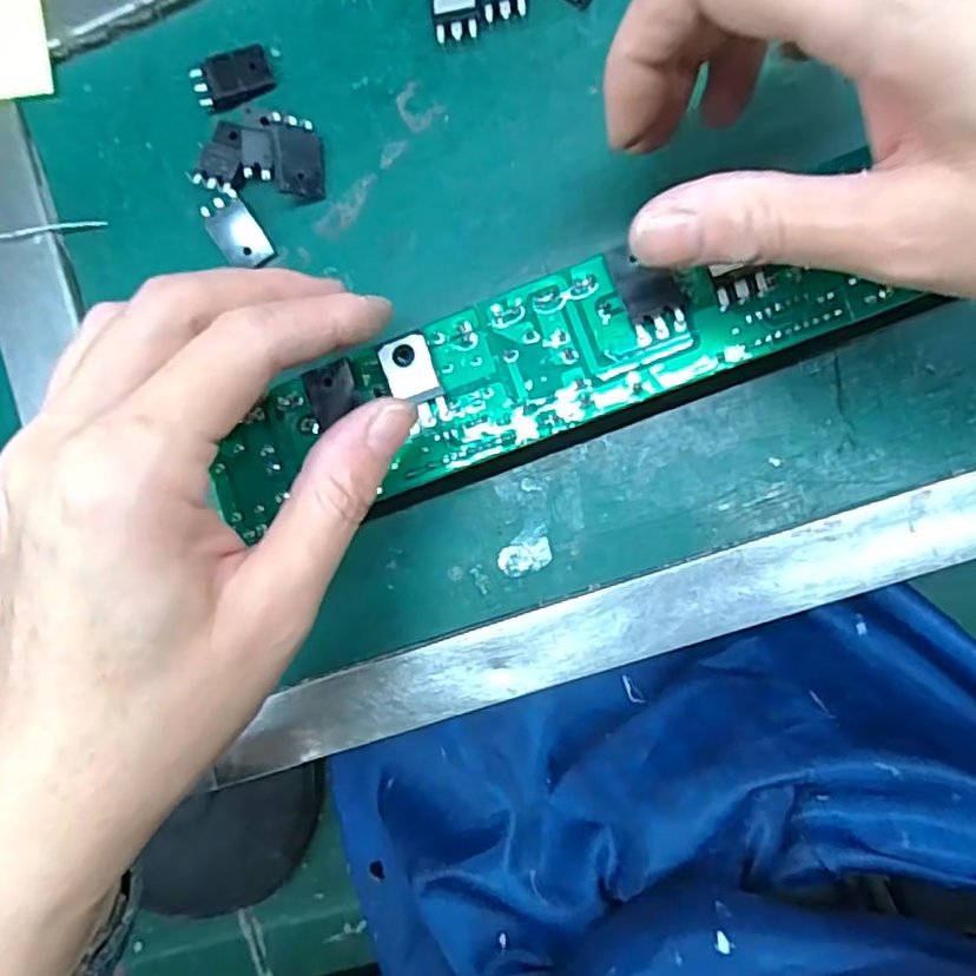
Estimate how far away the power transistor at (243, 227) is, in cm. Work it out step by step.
Edges: (212, 198), (260, 267)
Real span: about 2.9 cm
Span in pixels = sqrt((260 - 212)^2 + (267 - 198)^2) = 84 px
Focal length: about 730 px
Distance = focal length * real span / span in pixels = 730 * 2.9 / 84 = 25.2 cm
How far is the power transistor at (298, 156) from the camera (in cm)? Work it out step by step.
Edges: (296, 124), (301, 201)
Real span: about 2.6 cm
Span in pixels = sqrt((301 - 296)^2 + (201 - 124)^2) = 77 px
Distance = focal length * real span / span in pixels = 730 * 2.6 / 77 = 24.6 cm
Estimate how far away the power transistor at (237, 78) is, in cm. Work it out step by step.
Edges: (194, 91), (271, 65)
Real span: about 2.8 cm
Span in pixels = sqrt((271 - 194)^2 + (91 - 65)^2) = 81 px
Distance = focal length * real span / span in pixels = 730 * 2.8 / 81 = 25.2 cm
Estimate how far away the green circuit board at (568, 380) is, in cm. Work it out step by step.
Edges: (246, 543), (918, 291)
Real span: about 20.7 cm
Span in pixels = sqrt((918 - 246)^2 + (543 - 291)^2) = 718 px
Distance = focal length * real span / span in pixels = 730 * 20.7 / 718 = 21.0 cm
